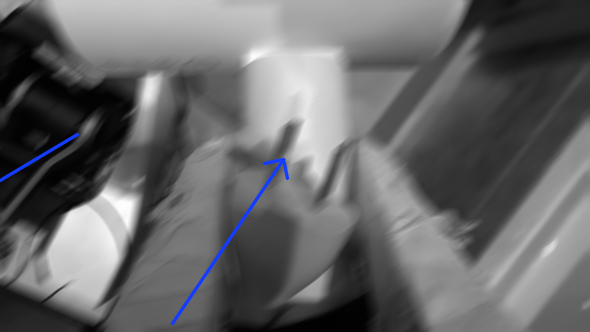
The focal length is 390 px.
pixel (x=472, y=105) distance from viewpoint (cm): 76.7
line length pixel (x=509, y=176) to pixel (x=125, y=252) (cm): 68.3
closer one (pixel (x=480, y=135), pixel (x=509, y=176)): pixel (x=509, y=176)
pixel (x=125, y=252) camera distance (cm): 75.9
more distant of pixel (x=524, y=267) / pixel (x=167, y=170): pixel (x=167, y=170)
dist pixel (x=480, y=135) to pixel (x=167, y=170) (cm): 57.8
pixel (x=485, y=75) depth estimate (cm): 79.0
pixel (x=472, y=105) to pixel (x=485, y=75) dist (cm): 7.2
